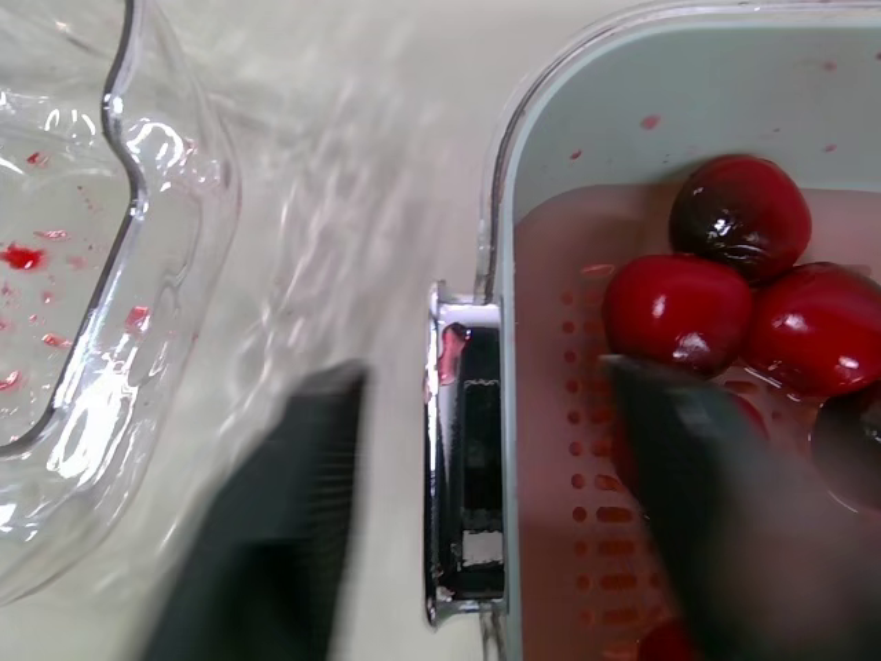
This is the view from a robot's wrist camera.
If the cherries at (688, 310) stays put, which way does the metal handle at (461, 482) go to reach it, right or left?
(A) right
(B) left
A
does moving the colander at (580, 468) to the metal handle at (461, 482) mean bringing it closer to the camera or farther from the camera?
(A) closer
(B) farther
A
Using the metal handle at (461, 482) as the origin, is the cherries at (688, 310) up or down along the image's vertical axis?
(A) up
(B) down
A
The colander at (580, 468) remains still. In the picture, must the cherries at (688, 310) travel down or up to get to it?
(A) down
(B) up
A
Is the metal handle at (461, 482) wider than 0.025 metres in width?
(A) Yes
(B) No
B
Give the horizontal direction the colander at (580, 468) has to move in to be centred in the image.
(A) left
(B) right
A
